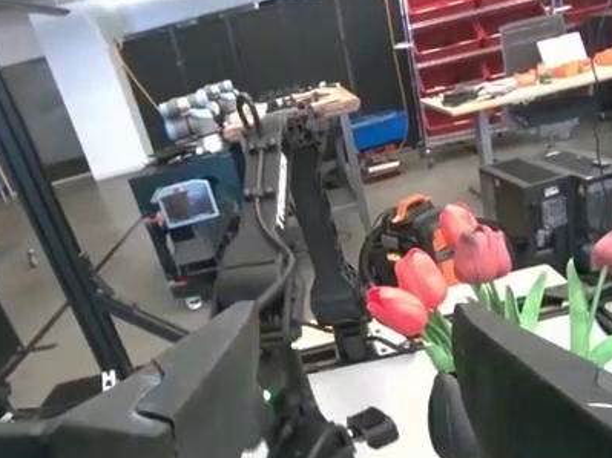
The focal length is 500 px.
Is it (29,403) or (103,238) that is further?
(103,238)

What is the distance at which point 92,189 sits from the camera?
5.152 metres

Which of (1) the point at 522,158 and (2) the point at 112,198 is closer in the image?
(1) the point at 522,158

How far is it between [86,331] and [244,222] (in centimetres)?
37.6

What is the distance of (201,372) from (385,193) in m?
3.799

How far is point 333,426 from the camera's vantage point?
0.413m

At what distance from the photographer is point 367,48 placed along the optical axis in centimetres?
431.5

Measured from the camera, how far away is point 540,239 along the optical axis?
2.253m

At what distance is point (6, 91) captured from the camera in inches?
24.25

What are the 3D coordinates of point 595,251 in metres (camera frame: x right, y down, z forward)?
(0.265, 0.021, 0.445)

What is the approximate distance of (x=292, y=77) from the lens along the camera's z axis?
442.9 cm

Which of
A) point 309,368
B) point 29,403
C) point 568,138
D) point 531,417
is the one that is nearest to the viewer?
point 531,417

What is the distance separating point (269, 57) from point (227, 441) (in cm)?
459.5

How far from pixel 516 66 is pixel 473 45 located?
0.671 m

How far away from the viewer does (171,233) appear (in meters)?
2.879

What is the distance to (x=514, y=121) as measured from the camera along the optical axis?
3.412m

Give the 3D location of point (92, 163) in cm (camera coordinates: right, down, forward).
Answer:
(-213.9, -66.2, 498.0)

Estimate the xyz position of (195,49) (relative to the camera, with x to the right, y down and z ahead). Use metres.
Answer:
(-0.984, -1.602, 4.432)

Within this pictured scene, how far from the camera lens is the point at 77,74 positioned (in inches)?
185.32

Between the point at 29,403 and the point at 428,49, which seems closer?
the point at 29,403

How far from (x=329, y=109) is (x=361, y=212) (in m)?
0.688

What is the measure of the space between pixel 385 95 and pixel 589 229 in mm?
2600

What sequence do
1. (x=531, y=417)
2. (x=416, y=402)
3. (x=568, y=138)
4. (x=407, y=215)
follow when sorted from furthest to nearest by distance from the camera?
1. (x=568, y=138)
2. (x=407, y=215)
3. (x=416, y=402)
4. (x=531, y=417)
